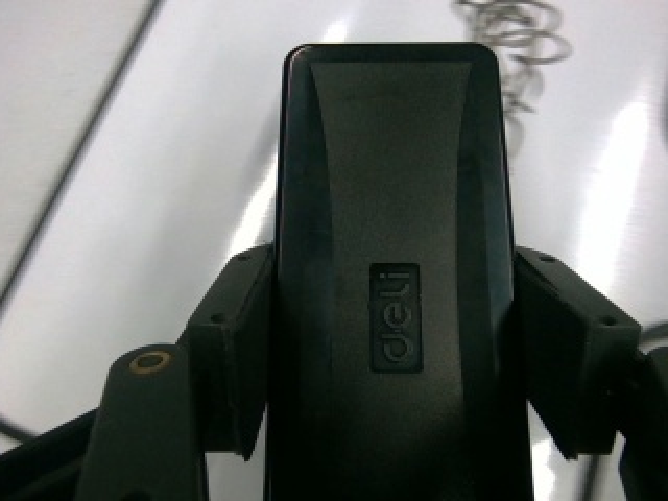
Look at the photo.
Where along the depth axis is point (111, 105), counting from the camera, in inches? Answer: 5.6 inches
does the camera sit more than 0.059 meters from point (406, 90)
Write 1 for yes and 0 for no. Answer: 1
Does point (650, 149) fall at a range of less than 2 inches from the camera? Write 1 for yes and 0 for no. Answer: 0
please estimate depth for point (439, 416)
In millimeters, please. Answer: 73 millimeters
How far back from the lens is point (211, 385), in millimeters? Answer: 65 millimeters
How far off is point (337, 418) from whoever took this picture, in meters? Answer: 0.074 meters
